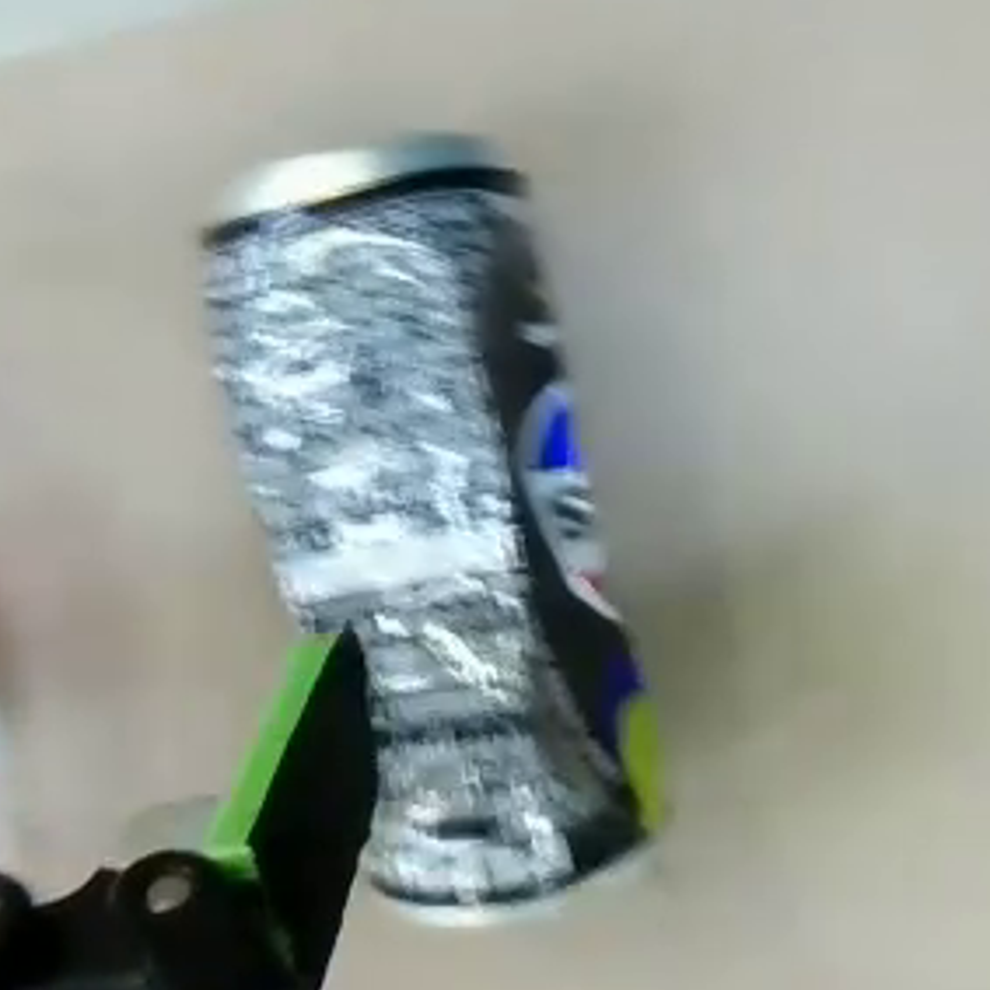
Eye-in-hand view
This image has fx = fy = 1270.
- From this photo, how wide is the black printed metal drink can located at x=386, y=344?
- 5.0 cm
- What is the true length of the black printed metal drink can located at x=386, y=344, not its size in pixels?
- 11.2 cm
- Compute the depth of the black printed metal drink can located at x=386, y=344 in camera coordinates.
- 17.3 cm
